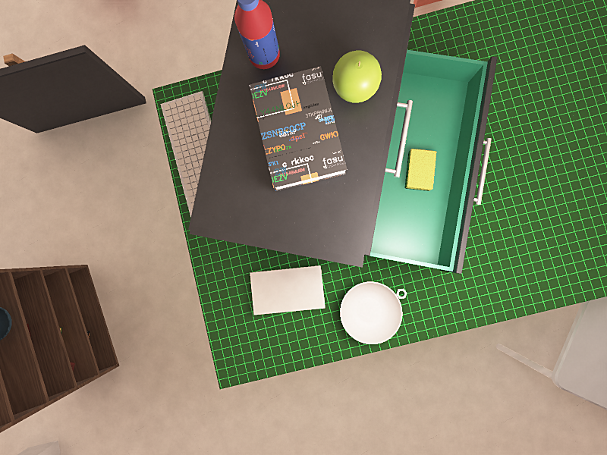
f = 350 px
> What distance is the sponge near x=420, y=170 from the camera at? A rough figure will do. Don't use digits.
Eighty-three centimetres
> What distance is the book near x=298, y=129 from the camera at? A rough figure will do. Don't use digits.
Sixty centimetres
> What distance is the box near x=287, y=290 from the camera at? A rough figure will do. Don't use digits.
Ninety-six centimetres
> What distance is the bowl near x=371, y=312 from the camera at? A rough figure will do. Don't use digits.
Ninety-seven centimetres
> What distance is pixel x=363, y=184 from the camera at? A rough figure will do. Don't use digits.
Sixty-two centimetres
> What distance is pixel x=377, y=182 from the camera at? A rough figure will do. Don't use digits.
Sixty-two centimetres
